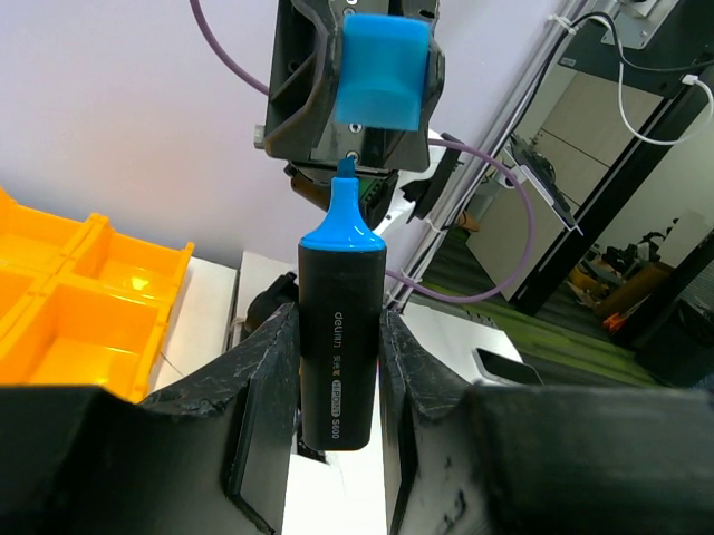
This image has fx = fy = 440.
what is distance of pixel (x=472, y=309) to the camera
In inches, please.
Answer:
About 118.1 in from the camera.
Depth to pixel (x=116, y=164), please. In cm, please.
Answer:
Estimated at 66.1 cm.
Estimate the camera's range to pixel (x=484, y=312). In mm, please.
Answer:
Its depth is about 3064 mm.
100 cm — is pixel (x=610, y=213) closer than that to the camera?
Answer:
nope
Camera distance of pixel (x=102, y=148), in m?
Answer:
The depth is 0.646 m.
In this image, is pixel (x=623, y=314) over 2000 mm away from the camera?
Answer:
yep
